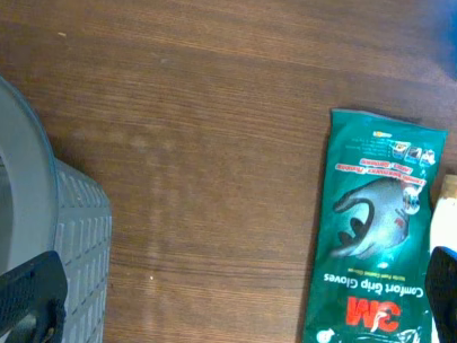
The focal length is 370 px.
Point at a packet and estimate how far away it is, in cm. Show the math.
Pixel: (368, 307)
Opposite edges: (320, 225), (428, 237)
Span in the image = sqrt((428 - 320)^2 + (237 - 225)^2) = 109 px
Real span ≈ 12.5 cm
Distance = focal length * real span / span in the image = 370 * 12.5 / 109 = 42.4 cm
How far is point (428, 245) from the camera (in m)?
0.42
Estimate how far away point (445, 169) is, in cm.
46.1
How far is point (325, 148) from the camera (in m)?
0.45
